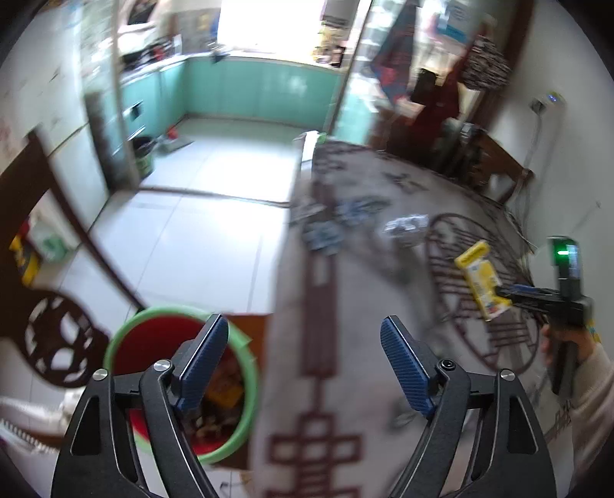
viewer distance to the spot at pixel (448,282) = 37 cm
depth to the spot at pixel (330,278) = 32 cm
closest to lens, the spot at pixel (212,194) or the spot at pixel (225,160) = the spot at pixel (212,194)
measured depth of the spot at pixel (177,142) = 173 cm
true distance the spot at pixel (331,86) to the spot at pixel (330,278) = 241 cm
